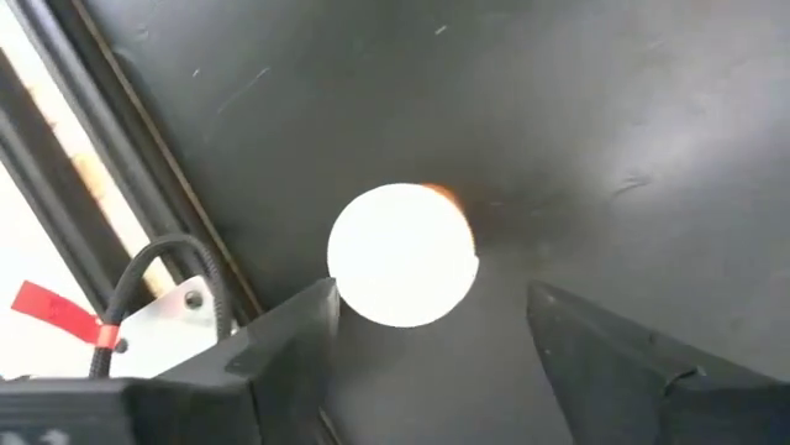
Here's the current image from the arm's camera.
How far should the end effector advance along its axis to be level with the amber bottle? -> It's 0.013 m.
How far is the amber bottle from the tool's pointing line, up or down, in the wrist camera image? -> You need 0.007 m up.
